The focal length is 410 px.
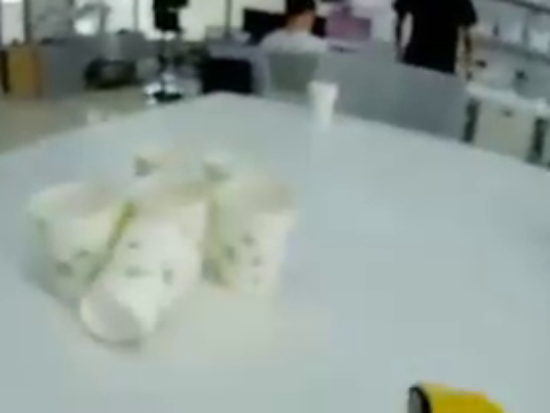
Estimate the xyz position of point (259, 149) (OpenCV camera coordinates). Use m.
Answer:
(-0.027, -0.102, 0.746)

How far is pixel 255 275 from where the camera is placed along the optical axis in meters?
0.35

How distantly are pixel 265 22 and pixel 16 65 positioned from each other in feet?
10.46

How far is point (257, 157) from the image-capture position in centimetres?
70.1

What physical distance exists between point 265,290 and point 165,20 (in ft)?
15.48

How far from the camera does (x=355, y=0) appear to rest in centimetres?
286.5

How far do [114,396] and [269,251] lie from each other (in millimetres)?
168

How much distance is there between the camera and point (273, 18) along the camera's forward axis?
4819 millimetres

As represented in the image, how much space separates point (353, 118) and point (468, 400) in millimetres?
1058

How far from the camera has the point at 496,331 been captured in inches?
13.44

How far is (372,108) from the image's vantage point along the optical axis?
110.4cm

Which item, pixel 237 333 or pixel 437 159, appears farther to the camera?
pixel 437 159

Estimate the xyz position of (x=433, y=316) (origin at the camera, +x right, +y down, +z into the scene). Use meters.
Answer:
(0.151, 0.098, 0.357)

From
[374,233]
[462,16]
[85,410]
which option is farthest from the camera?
[462,16]

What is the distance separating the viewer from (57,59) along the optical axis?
4.36 metres

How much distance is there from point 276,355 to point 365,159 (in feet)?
1.74

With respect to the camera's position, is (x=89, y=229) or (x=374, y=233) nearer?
(x=89, y=229)

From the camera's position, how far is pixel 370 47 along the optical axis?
9.503 feet

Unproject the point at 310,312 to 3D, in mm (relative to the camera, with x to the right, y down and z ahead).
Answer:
(33, 89, 347)

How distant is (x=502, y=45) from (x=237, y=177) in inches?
189.73

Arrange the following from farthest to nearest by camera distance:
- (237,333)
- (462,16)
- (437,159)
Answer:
(462,16) > (437,159) > (237,333)

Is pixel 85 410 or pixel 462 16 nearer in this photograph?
pixel 85 410

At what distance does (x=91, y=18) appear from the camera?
4.58 meters
